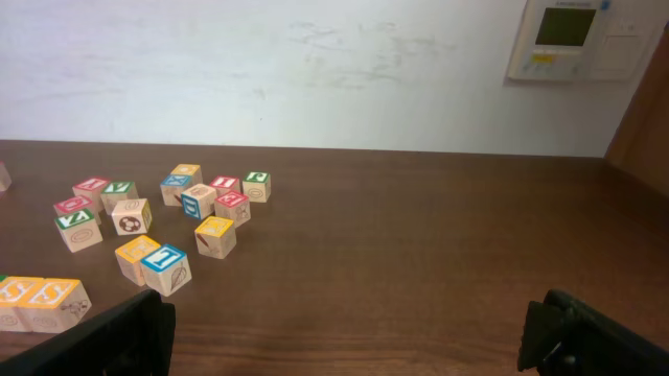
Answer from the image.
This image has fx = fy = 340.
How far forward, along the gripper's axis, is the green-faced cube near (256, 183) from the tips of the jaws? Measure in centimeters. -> 33.2 centimeters
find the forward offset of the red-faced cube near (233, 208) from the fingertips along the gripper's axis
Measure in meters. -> 0.275 meters
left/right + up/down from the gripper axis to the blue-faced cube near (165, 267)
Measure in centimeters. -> Left 14.9 centimeters, then down 11.9 centimeters
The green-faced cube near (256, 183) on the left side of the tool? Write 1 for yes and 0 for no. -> 1
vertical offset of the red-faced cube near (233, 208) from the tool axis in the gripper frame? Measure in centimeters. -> Down 11.4 centimeters
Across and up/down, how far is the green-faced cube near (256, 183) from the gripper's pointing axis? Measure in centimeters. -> Left 10.0 centimeters, then down 10.8 centimeters
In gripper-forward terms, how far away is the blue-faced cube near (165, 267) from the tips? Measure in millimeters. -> 171 millimeters
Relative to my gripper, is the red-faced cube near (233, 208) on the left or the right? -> Left
